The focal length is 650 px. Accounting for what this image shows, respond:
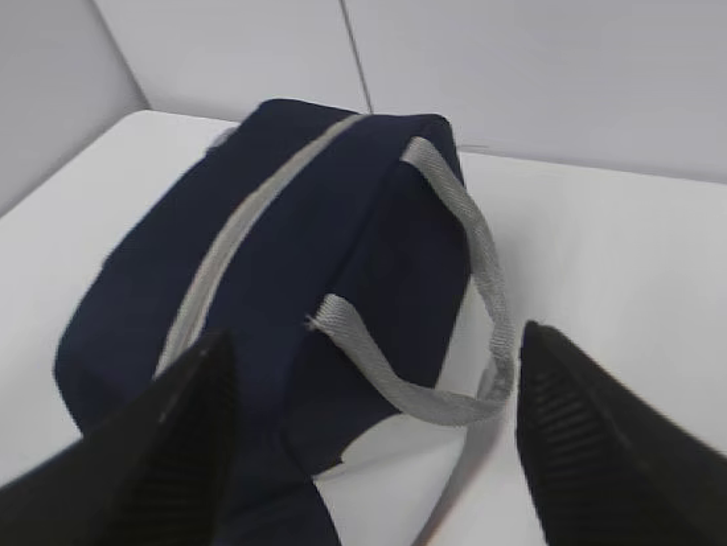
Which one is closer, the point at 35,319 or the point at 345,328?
the point at 345,328

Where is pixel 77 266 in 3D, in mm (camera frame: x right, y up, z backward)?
(-304, 8, -704)

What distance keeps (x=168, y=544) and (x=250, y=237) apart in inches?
8.82

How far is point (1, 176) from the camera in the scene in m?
0.821

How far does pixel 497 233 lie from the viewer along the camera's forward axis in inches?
21.91

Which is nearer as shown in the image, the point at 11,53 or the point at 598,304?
the point at 598,304

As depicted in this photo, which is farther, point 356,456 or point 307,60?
point 307,60

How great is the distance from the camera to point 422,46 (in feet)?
1.953

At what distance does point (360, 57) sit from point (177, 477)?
0.611 meters

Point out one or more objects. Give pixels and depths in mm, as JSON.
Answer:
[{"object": "grey handle", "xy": [476, 250], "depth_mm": 361}]

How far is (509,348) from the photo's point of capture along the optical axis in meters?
0.350

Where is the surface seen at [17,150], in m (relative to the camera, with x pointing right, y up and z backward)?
(-0.434, 0.155, -0.828)

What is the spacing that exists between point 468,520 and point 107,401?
22.4 cm

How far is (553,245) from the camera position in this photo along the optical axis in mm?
529

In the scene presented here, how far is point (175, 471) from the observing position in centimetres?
9.1

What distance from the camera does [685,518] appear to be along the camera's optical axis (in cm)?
6.5

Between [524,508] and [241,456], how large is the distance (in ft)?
0.631

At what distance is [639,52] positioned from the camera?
0.485 m
